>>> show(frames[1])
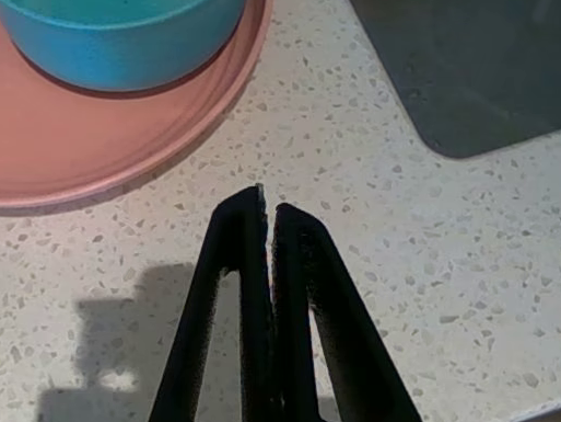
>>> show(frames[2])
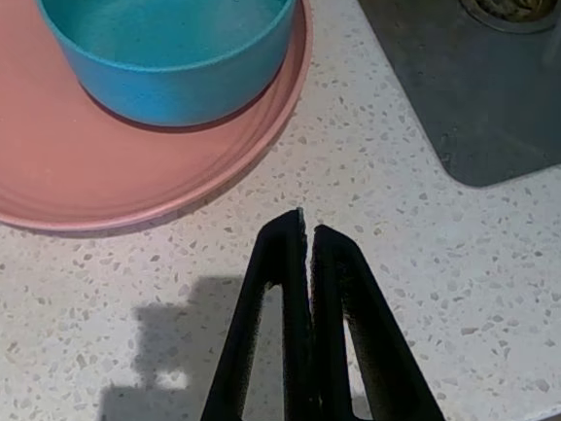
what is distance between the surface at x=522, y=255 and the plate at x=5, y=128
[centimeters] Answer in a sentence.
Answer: A straight line from the surface at x=522, y=255 to the plate at x=5, y=128 would be 24.7 cm long.
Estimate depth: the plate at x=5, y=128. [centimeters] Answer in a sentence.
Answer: The camera is separated from the plate at x=5, y=128 by 30.6 cm.
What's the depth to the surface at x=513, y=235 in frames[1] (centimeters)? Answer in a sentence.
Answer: Along the camera's viewing axis, the surface at x=513, y=235 in frames[1] is 28.9 cm out.
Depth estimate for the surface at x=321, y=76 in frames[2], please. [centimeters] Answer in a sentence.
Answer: The surface at x=321, y=76 in frames[2] sits 32.4 cm from the camera.
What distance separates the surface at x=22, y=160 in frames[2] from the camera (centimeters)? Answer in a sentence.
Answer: The z-distance from the camera to the surface at x=22, y=160 in frames[2] is 29.8 cm.
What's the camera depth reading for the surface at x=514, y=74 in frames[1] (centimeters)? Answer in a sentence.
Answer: Along the camera's viewing axis, the surface at x=514, y=74 in frames[1] is 57.4 cm out.
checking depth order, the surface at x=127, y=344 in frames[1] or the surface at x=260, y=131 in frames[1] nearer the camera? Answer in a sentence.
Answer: Of the two, the surface at x=127, y=344 in frames[1] and the surface at x=260, y=131 in frames[1], the one nearest the camera is the surface at x=127, y=344 in frames[1].
